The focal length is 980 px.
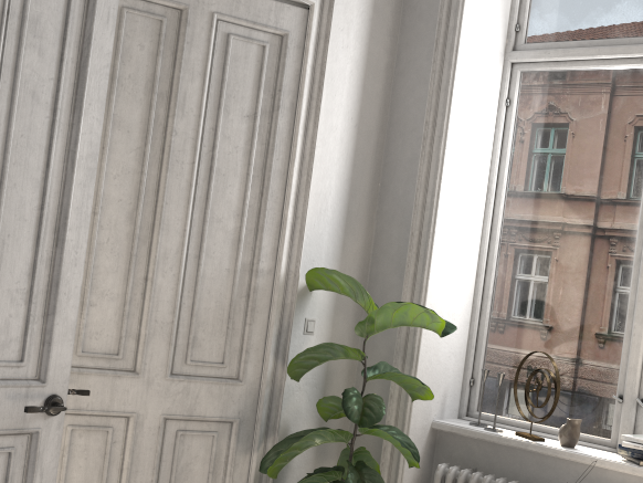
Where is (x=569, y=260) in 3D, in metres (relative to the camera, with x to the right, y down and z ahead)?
(1.24, 0.10, 4.93)

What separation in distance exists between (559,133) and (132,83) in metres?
2.20

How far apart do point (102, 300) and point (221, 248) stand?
0.59 m

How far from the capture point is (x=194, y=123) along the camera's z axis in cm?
429

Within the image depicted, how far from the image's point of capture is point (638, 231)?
4721 mm

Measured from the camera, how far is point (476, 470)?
485 cm

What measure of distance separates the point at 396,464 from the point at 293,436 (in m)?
0.67

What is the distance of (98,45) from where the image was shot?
364 centimetres

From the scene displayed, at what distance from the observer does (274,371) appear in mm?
4514

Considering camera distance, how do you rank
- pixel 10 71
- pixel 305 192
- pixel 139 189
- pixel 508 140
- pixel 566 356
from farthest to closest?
pixel 508 140
pixel 566 356
pixel 305 192
pixel 139 189
pixel 10 71

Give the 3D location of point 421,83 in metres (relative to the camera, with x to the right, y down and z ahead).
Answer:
(0.50, -0.80, 4.99)

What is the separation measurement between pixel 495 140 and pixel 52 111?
99.8 inches

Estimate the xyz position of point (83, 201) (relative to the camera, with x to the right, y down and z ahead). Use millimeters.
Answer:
(-885, -148, 3631)

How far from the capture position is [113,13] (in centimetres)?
368

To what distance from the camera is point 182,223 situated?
4273 mm

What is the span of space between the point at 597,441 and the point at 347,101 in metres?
2.04

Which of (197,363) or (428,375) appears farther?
(428,375)

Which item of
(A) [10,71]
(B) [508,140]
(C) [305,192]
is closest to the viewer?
(A) [10,71]

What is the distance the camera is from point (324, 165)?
4.70 meters

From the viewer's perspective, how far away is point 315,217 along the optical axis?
4678 mm

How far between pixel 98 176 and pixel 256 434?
1.37 m

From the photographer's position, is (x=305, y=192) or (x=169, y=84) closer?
(x=169, y=84)

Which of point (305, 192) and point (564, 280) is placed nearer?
point (305, 192)
